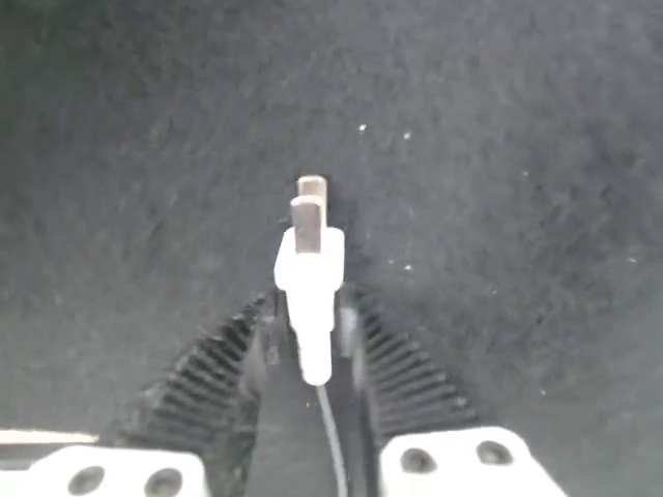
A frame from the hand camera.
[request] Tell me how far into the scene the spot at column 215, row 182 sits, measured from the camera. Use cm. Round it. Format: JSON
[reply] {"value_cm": 11}
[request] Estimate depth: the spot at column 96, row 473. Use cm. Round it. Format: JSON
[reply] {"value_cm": 7}
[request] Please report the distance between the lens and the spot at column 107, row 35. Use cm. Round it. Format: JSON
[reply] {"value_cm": 10}
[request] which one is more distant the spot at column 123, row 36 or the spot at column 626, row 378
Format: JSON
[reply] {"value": "spot at column 626, row 378"}
